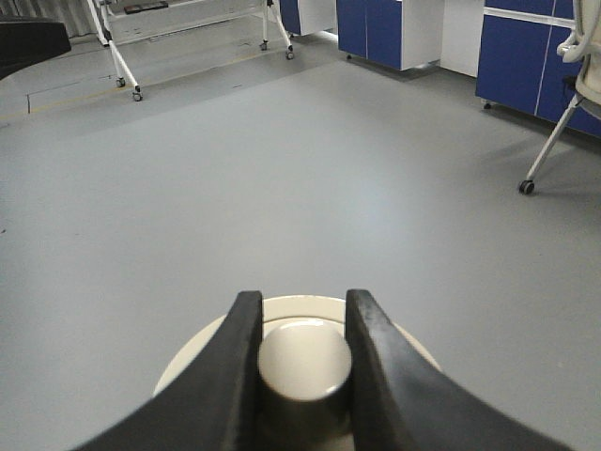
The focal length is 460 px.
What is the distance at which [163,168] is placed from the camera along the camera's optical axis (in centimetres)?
242.6

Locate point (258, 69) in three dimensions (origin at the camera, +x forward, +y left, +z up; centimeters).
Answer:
(377.1, 33.6, 112.9)

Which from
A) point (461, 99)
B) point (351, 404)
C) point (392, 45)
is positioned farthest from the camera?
point (392, 45)

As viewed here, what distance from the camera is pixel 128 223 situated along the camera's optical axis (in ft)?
6.591

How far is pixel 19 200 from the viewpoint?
229.4 centimetres

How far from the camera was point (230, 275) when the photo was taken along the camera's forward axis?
5.408 feet

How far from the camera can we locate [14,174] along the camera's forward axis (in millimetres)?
2551

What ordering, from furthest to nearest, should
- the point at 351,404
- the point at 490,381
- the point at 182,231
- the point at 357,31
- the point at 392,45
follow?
the point at 357,31 → the point at 392,45 → the point at 182,231 → the point at 490,381 → the point at 351,404

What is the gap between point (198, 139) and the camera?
269.6 cm

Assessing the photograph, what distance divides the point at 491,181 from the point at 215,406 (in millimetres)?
2096

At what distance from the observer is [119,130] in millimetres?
2953

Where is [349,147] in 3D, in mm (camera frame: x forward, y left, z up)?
(2404, -257, 313)

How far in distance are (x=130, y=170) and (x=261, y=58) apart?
6.596ft

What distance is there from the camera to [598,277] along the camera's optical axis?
4.779 ft

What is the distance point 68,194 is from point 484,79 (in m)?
2.222

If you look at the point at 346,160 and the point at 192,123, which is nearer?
the point at 346,160

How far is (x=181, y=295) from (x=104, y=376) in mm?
347

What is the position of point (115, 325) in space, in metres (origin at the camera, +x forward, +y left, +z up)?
(1.500, 0.592, -0.378)

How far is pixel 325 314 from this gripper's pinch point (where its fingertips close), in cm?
1.5

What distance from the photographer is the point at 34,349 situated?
1454 mm

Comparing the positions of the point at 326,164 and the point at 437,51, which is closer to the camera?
the point at 326,164

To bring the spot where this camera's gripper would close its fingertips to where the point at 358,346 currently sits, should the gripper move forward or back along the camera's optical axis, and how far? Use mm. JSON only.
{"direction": "back", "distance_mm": 21}

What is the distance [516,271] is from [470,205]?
15.78 inches

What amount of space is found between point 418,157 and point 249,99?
1.414 m

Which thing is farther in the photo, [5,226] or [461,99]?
[461,99]

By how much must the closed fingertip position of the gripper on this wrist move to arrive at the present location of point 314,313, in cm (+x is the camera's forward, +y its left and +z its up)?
(1.4, -0.4, 0.0)

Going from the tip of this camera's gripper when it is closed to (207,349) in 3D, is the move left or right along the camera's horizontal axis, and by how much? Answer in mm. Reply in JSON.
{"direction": "left", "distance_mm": 18}
